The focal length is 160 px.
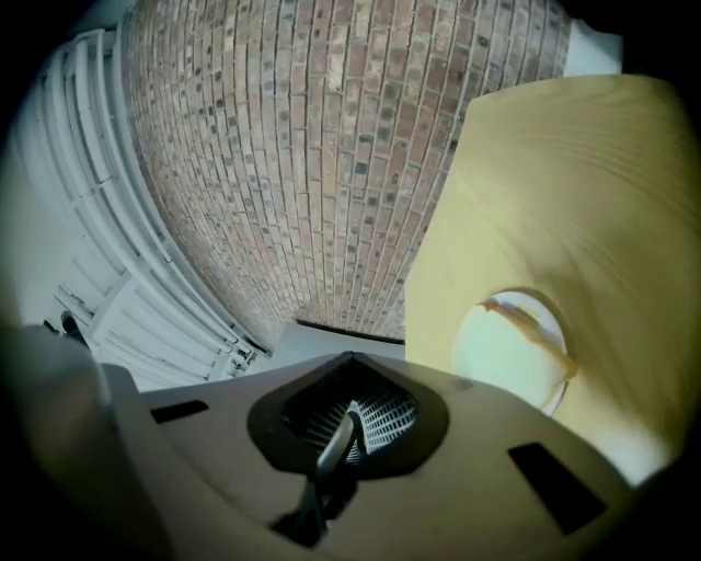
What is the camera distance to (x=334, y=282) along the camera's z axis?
42.10 inches

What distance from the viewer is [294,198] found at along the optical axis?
26.75 inches

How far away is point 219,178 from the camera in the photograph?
0.622 m

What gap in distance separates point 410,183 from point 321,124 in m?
0.384

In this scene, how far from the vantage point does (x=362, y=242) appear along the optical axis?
80.1 centimetres

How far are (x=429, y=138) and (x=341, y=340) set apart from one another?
1557 mm

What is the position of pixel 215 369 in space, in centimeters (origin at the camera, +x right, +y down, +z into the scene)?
(-234.7, 158.6, 214.6)

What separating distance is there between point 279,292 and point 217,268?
637 millimetres

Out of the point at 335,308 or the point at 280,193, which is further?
the point at 335,308

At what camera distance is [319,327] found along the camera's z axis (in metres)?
1.679

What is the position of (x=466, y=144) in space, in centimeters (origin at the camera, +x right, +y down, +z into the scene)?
(25.0, -29.3, 26.1)

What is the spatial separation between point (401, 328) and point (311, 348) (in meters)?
0.829

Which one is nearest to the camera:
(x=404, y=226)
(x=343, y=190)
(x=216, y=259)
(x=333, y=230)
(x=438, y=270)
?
(x=438, y=270)

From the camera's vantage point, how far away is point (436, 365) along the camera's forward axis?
27.8cm

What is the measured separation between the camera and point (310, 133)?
470 mm

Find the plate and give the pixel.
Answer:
[550,328]

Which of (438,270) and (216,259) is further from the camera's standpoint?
(216,259)

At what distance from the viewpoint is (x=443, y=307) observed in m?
0.309
